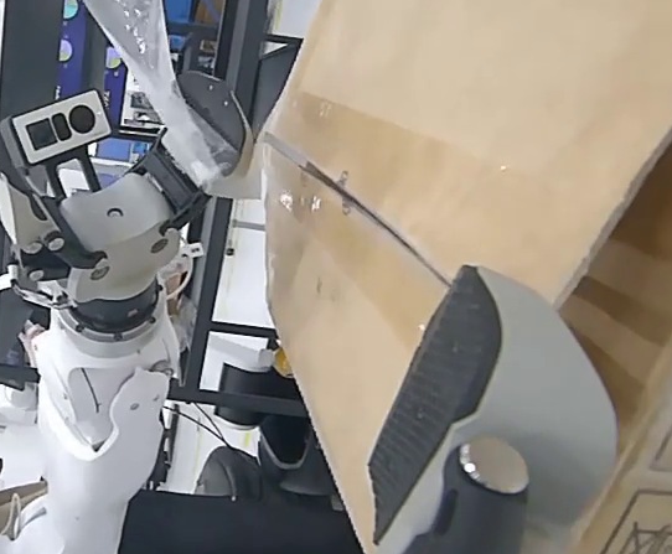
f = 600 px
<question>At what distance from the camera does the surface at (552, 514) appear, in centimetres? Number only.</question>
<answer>8.6</answer>
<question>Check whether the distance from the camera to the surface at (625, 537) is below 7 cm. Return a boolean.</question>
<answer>False</answer>
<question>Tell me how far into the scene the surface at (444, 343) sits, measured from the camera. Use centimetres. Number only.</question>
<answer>9.8</answer>
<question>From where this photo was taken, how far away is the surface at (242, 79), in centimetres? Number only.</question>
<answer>82.4</answer>
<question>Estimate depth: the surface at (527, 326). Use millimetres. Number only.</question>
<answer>93</answer>
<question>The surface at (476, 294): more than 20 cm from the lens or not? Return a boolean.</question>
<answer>False</answer>
